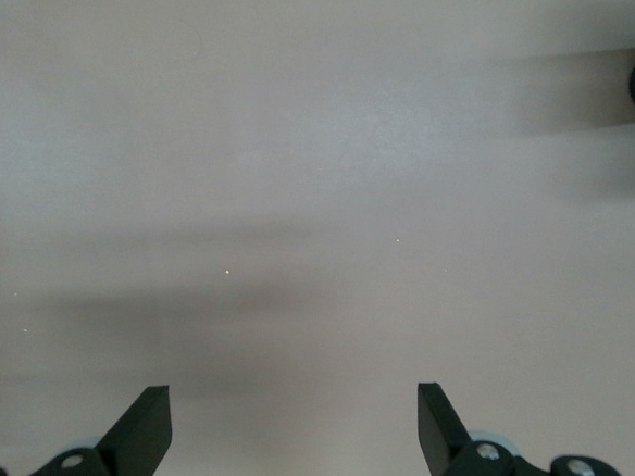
Question: Does the surface at (x=184, y=10) sit beyond the 20 centimetres mark from the camera? Return a boolean.
Answer: true

Question: How far apart, point to point, are the surface at (x=166, y=63) and the surface at (x=166, y=177)?
Answer: approximately 15.2 centimetres

Question: camera to the surface at (x=166, y=177) distance pls
Answer: approximately 58.6 centimetres

Question: Roughly how far is the surface at (x=597, y=148) from the surface at (x=77, y=107) in the actual scene?
Answer: approximately 71.5 centimetres

Question: What's the range from the camera to the surface at (x=166, y=63)?
Answer: approximately 56.3 centimetres

Question: How far off is the surface at (x=184, y=10) from the surface at (x=477, y=347)?
Answer: approximately 62.3 centimetres

Question: Is the surface at (x=14, y=355) nearer than 30 centimetres to the camera or not? Return a boolean.
Answer: false

Question: Can you tell how far the surface at (x=477, y=347) is from the camera?
Answer: approximately 61.7 centimetres

